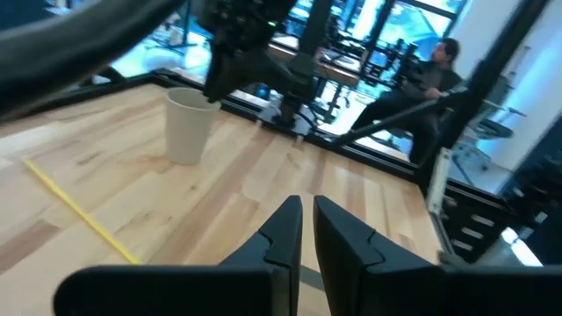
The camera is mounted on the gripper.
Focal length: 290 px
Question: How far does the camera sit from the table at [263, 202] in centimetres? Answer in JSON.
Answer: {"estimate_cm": 46.7}

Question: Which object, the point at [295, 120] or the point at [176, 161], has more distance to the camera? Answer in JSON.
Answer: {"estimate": "point at [295, 120]"}

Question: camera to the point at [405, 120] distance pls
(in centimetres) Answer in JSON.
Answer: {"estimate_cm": 65.6}

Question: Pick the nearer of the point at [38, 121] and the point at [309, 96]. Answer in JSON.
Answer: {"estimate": "point at [38, 121]"}

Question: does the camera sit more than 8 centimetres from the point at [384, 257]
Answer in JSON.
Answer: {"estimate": false}

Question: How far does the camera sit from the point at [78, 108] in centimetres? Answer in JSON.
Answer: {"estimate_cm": 54.0}

